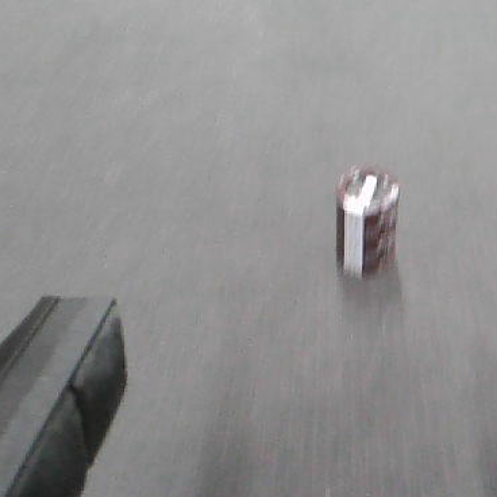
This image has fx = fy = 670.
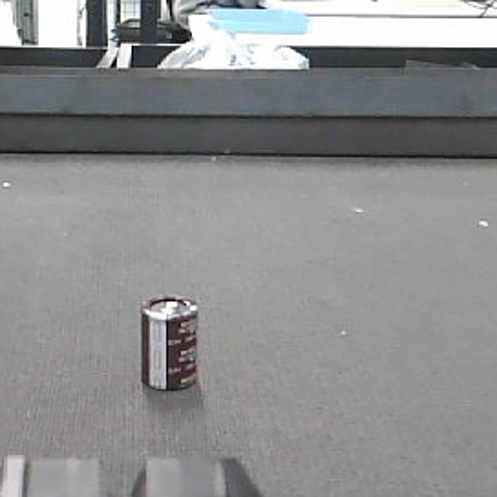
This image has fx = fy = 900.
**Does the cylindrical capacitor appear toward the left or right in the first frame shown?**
Right

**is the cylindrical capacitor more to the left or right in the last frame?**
Left

